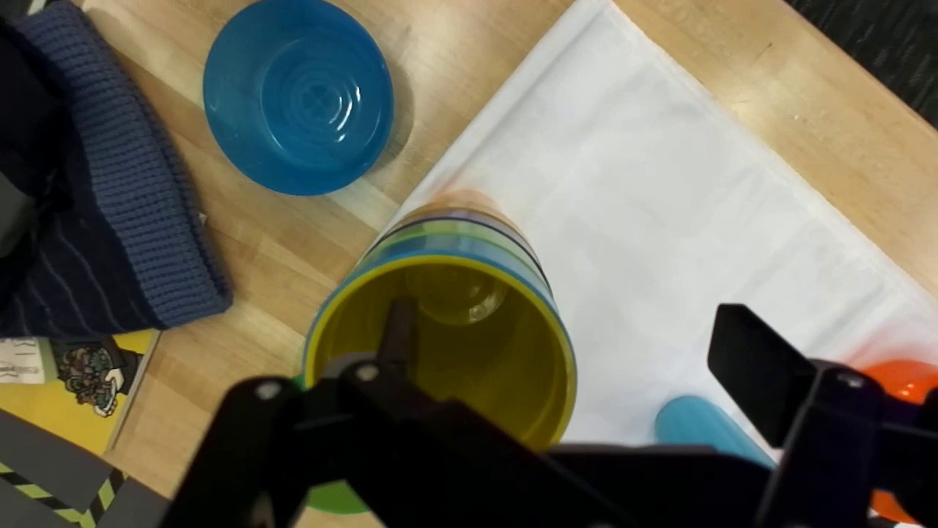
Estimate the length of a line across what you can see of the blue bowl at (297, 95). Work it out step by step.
Real size ≈ 12.2 cm
Edges: (203, 97), (393, 97)
Size in pixels = 393 − 203 = 190 px
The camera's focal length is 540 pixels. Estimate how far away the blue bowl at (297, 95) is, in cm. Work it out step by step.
Depth = focal length × real size / size in pixels = 540 × 12.2 / 190 = 34.7 cm
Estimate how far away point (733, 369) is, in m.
0.148
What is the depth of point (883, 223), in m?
0.388
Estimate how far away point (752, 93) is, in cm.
36.9
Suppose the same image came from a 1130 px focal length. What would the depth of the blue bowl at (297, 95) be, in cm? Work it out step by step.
Depth = focal length × real size / size in pixels = 1130 × 12.2 / 190 = 72.6 cm
